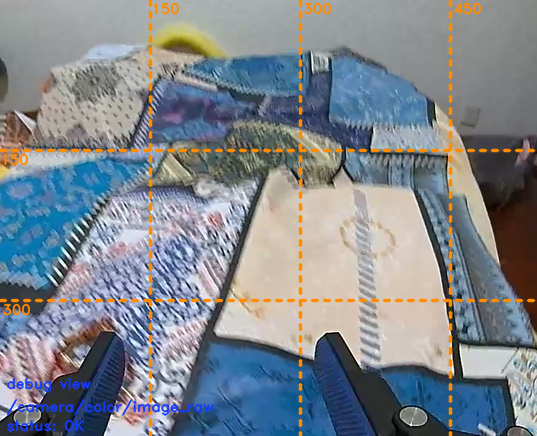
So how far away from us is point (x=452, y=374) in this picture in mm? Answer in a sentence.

The depth is 215 millimeters.

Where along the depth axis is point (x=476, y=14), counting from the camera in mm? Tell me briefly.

About 1231 millimeters.

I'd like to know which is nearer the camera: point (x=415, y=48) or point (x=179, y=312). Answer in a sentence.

That would be point (x=179, y=312).

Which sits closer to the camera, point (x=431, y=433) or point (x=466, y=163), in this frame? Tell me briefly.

Point (x=431, y=433), by the look of it.

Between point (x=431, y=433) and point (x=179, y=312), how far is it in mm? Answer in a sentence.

My estimate is 194 millimeters.

